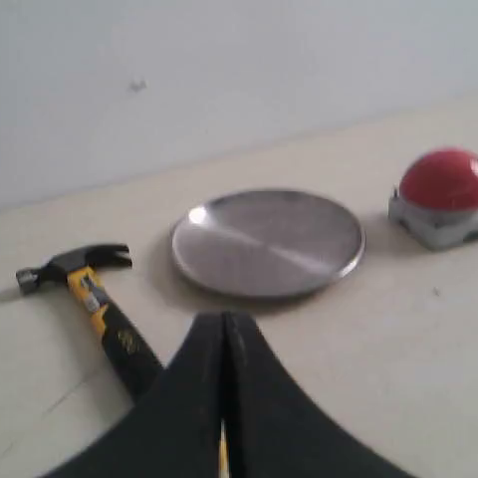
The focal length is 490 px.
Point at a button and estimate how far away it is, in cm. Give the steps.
Pixel: (450, 192)
Edges: (432, 151), (457, 245)
Span in pixels = √((457 − 432)² + (245 − 151)²) = 97 px
True span ≈ 9.8 cm
Distance = focal length × true span / span in pixels = 490 × 9.8 / 97 = 49.5 cm
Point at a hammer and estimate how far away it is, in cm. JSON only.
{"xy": [96, 304], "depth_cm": 43.1}
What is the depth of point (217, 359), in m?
0.09
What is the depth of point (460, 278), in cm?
44.7
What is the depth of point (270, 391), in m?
0.08
